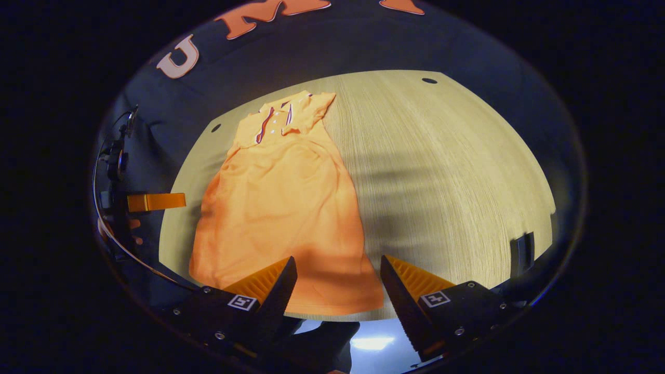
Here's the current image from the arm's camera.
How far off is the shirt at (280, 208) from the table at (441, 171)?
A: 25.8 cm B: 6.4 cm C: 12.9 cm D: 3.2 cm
A
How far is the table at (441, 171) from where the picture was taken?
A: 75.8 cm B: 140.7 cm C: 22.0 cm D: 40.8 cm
C
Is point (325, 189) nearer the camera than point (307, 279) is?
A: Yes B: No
B
